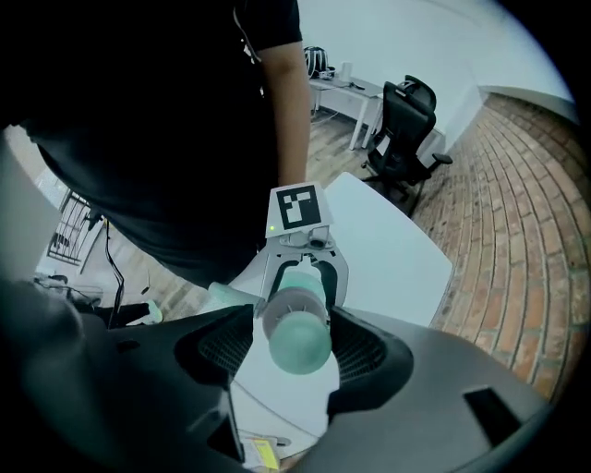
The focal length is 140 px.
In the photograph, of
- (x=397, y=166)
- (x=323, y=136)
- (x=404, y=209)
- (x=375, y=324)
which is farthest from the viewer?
(x=323, y=136)

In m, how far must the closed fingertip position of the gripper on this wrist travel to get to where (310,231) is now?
0.115

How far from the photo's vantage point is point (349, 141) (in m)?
1.652

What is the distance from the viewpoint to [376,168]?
1.046 metres

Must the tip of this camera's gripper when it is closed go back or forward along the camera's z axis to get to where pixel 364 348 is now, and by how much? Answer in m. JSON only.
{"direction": "back", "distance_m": 0.053}

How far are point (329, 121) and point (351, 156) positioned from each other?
948mm

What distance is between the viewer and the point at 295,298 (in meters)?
0.131

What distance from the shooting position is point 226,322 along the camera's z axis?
0.063 m

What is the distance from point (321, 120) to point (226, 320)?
2730mm

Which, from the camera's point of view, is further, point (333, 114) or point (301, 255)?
point (333, 114)

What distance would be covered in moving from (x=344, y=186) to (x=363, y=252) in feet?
0.865

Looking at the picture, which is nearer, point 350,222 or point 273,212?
point 273,212

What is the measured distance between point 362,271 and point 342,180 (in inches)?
13.76

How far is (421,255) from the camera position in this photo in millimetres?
397

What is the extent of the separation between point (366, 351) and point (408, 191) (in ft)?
6.146

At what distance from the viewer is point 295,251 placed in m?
0.209

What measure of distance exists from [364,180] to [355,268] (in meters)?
1.335

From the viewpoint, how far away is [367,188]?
1.630 feet

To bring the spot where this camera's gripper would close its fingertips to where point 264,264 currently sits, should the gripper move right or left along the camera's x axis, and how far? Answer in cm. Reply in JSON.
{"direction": "left", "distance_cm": 7.2}

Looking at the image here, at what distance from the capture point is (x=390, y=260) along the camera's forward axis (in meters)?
0.401

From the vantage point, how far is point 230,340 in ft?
0.211

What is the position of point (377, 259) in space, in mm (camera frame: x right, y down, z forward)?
(271, 65, 405)

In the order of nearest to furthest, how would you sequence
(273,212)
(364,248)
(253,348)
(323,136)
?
(273,212) < (253,348) < (364,248) < (323,136)

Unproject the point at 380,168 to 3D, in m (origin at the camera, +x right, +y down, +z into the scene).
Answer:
(0.739, -0.585, 0.984)

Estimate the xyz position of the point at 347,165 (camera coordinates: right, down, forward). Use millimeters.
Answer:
(655, -861, 1485)

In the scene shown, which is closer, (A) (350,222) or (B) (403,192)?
(A) (350,222)

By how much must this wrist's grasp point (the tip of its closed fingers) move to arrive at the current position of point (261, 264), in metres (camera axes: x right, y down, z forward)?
(-0.080, 0.022, 0.289)
